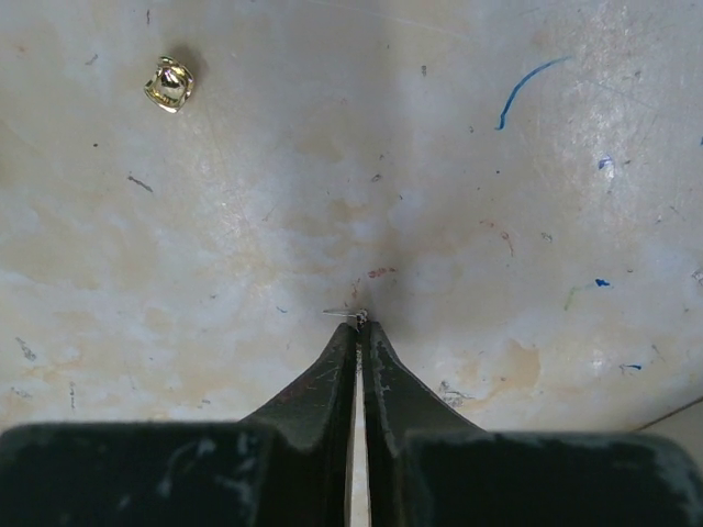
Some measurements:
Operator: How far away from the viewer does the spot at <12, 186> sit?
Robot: It's 14 cm away.
